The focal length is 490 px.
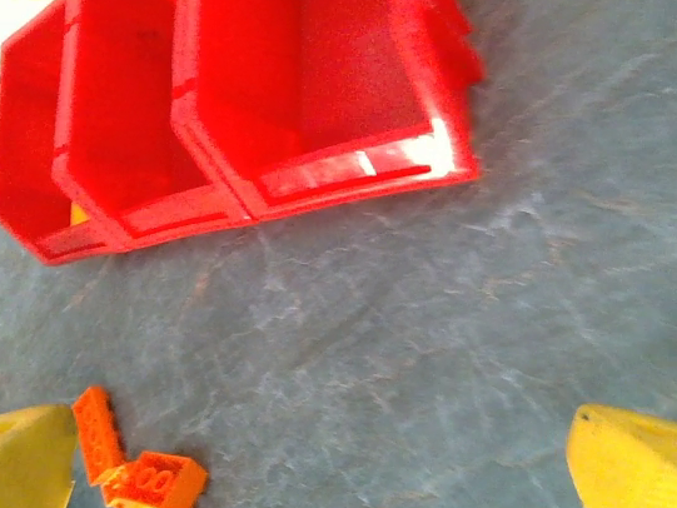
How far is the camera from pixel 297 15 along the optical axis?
0.971 ft

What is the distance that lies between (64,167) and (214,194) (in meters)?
0.106

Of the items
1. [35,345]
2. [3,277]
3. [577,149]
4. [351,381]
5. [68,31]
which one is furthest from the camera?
[3,277]

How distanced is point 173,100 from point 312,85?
87 millimetres

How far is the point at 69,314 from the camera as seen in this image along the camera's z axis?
0.422 meters

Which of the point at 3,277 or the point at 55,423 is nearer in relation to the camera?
the point at 55,423

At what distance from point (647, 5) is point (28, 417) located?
0.244 metres

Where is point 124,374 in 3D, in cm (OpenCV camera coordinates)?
(-16.2, 9.1, 36.5)

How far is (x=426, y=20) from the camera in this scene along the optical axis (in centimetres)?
16.7

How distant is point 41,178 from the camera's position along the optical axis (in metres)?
0.392

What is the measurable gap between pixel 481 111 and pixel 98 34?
0.255m

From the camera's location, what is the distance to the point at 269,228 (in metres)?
0.297

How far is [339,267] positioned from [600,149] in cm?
13.3

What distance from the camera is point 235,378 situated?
0.298 meters

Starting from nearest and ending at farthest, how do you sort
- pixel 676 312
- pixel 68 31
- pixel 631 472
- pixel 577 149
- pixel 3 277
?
pixel 631 472, pixel 676 312, pixel 577 149, pixel 68 31, pixel 3 277

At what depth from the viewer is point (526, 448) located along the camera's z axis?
0.662 ft

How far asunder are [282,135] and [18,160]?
0.817ft

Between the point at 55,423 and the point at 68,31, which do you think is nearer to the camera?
the point at 55,423

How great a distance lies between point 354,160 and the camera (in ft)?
0.708

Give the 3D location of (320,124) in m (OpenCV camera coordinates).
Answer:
(-0.010, -0.074, 0.279)

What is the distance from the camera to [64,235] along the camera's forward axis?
1.166 ft

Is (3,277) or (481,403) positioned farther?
(3,277)

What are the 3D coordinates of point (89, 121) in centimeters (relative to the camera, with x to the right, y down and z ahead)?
(-16.0, -8.5, 30.5)
